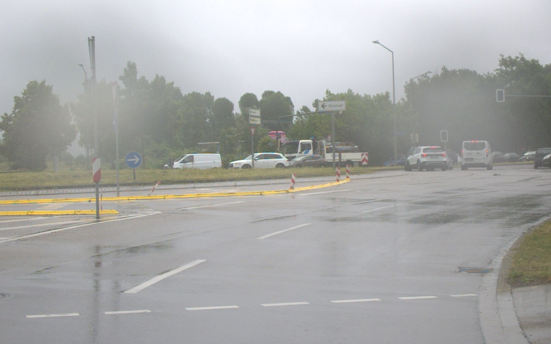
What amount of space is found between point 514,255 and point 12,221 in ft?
35.7

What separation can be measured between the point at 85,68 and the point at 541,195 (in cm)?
1367

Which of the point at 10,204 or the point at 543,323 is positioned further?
the point at 10,204

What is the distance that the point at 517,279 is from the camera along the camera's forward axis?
1121cm

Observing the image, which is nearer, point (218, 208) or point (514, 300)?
point (514, 300)

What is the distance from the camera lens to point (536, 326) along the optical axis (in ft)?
28.4

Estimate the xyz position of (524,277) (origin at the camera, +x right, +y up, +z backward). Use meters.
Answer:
(2.71, -1.14, -11.11)

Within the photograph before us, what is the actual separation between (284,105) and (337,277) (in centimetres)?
803

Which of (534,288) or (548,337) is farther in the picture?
(534,288)

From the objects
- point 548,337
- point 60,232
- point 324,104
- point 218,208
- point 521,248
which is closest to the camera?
point 548,337

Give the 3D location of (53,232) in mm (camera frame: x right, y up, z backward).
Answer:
(-3829, -1037, -17511)

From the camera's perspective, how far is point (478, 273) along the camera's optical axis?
1244 centimetres

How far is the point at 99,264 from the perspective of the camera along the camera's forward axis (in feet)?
68.5

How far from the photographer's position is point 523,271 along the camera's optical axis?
1156cm

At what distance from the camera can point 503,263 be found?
13.1m

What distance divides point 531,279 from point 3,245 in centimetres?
822

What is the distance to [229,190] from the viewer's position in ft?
102

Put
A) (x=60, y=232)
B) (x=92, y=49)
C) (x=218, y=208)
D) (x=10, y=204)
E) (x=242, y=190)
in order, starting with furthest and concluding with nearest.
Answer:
1. (x=242, y=190)
2. (x=10, y=204)
3. (x=218, y=208)
4. (x=92, y=49)
5. (x=60, y=232)

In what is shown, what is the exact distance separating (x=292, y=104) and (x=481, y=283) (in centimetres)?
3485

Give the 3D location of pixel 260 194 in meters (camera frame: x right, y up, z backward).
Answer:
(-0.43, -0.65, -28.99)

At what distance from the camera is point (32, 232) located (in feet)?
57.6

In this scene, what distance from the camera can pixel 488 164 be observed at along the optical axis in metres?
69.7

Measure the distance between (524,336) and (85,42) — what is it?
1434cm
